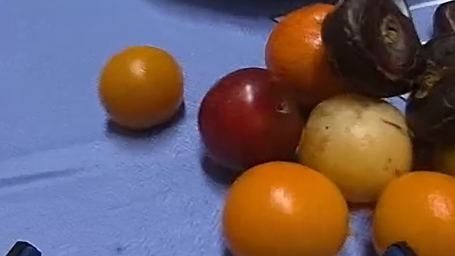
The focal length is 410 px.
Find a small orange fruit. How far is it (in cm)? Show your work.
Location: (284, 212)
Edge pixels: (222, 218), (348, 218)
Apparent span = 348 - 222 = 126 px
True span ≈ 3.8 cm
Distance = focal length * true span / apparent span = 410 * 3.8 / 126 = 12.4 cm
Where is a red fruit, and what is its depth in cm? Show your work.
Location: (250, 122)
Edge pixels: (198, 128), (297, 107)
Apparent span = sqrt((297 - 198)^2 + (128 - 107)^2) = 101 px
True span ≈ 3.6 cm
Distance = focal length * true span / apparent span = 410 * 3.6 / 101 = 14.6 cm
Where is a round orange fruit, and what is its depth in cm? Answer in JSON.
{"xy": [429, 212], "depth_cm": 10.7}
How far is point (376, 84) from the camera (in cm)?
12.9
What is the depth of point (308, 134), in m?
0.141
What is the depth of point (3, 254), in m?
0.148
